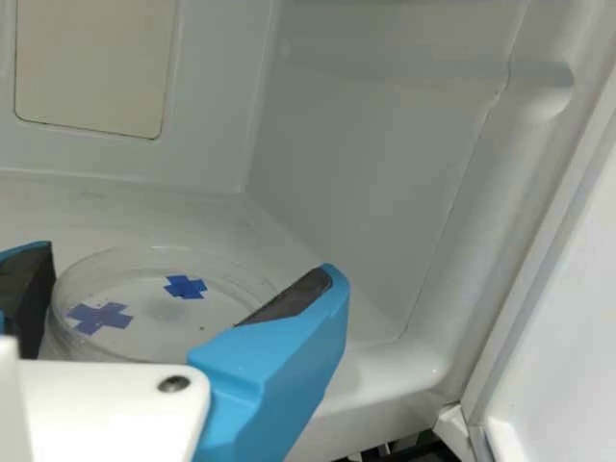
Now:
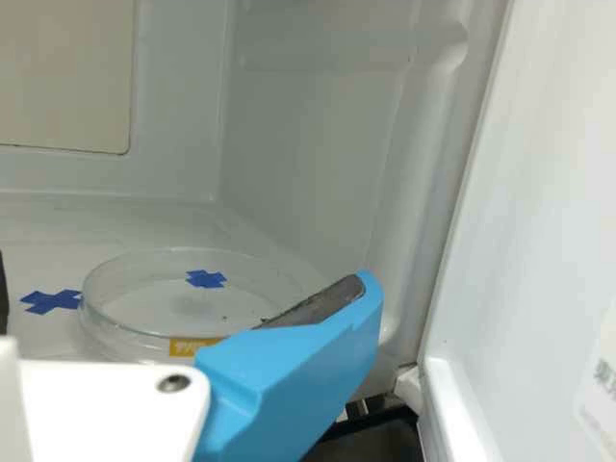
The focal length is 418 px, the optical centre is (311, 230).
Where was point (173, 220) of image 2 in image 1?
[202, 215]
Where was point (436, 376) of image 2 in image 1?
[503, 443]
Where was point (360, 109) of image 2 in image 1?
[428, 134]
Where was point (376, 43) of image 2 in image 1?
[456, 67]
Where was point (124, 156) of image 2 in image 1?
[154, 141]
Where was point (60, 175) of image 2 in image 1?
[86, 157]
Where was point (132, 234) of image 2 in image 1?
[163, 230]
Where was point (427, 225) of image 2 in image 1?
[496, 272]
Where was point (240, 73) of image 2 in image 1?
[282, 65]
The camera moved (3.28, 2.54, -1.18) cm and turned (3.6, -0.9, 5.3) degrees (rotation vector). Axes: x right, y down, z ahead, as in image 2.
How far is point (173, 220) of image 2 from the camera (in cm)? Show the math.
Match in image 1: (202, 215)
Lens distortion: small
Without the rotation = (202, 215) rotated by (-3.6, 0.9, -5.3) degrees = (209, 251)
Disparity in x = 209 - 173 = 36 px
Pixels from centre = 209 - 311 = -102 px
Depth = (focal length · move right - pixels from centre · move ahead) / disparity = (418 · 3.28 - (-102) · (-1.18)) / 36 = (1371.04 - 120.36) / 36 = 1250.68 / 36 = 34.7 cm
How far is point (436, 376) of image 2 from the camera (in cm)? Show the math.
Match in image 1: (503, 443)
Lens distortion: small
Without the rotation = (503, 443) rotated by (-3.6, 0.9, -5.3) degrees = (539, 459)
Disparity in x = 539 - 436 = 103 px
Pixels from centre = 539 - 311 = 228 px
Depth = (focal length · move right - pixels from centre · move ahead) / disparity = (418 · 3.28 - 228 · (-1.18)) / 103 = (1371.04 - (-269.04)) / 103 = 1640.08 / 103 = 15.9 cm
